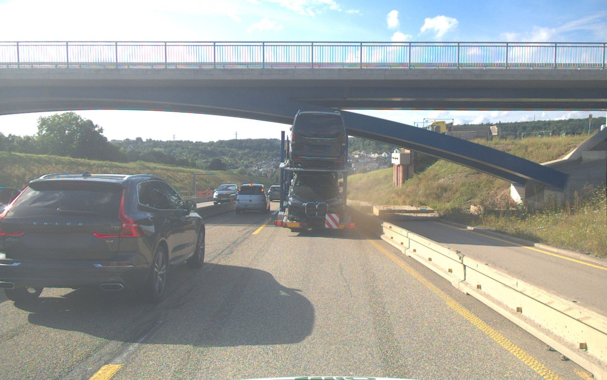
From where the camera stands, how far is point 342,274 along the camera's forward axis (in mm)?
9053

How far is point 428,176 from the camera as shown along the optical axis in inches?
1947

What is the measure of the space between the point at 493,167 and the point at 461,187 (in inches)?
359

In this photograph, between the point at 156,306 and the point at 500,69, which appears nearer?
the point at 156,306

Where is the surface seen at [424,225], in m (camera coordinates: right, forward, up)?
(4.56, 20.05, -1.46)

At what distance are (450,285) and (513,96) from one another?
23.3 m

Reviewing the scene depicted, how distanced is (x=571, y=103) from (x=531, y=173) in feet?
26.5

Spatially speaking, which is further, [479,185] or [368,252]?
[479,185]

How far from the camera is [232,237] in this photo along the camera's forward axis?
49.7 ft

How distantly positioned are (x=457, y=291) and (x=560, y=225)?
1027 centimetres

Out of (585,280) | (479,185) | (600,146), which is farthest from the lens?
(479,185)

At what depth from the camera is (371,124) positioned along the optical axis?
28587mm

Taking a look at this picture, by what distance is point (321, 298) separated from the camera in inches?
277

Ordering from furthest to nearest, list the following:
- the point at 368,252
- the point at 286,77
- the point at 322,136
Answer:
the point at 286,77 > the point at 322,136 > the point at 368,252

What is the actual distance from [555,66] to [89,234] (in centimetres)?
2947

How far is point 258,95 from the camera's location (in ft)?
93.4

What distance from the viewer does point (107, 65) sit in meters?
25.9

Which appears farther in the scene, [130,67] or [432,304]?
[130,67]

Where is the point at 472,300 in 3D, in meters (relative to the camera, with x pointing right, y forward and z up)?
(2.27, 7.07, -1.50)

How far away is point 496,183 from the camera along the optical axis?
4023cm

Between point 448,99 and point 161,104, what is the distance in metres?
16.9

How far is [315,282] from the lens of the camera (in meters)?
8.16

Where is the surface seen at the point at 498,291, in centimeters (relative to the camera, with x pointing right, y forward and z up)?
(247, 663, -129)
